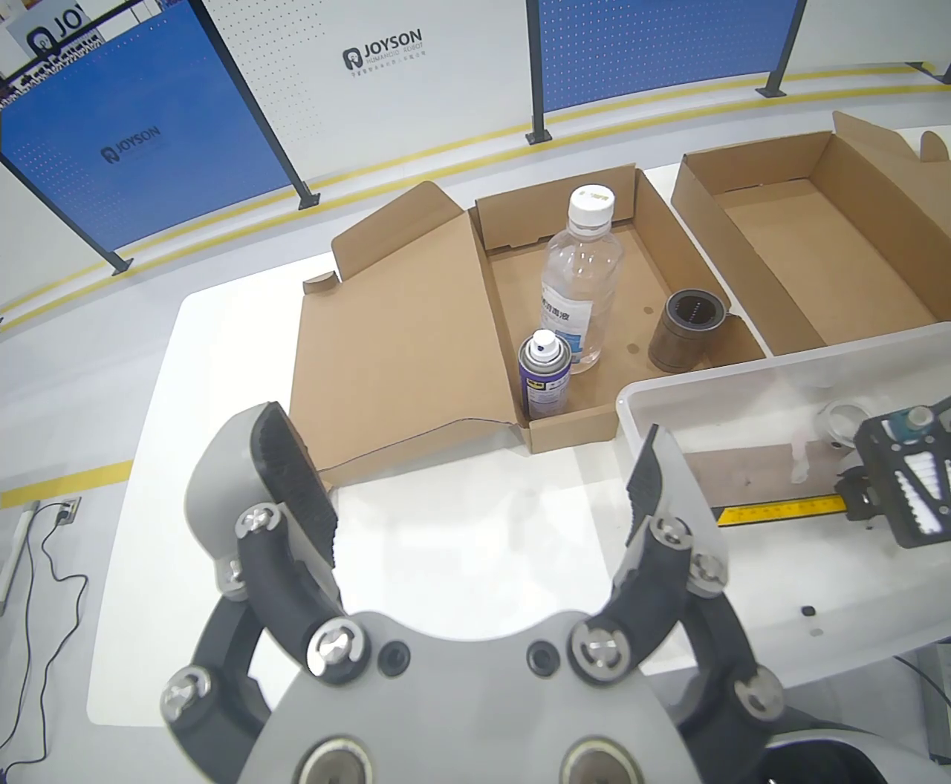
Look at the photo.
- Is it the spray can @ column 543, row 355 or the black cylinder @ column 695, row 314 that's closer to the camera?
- The spray can.
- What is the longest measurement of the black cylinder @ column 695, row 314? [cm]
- Approximately 8.3 cm.
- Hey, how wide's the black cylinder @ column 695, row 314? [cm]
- Approximately 4.6 cm.
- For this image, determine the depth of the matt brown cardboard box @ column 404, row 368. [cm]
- Approximately 38.3 cm.
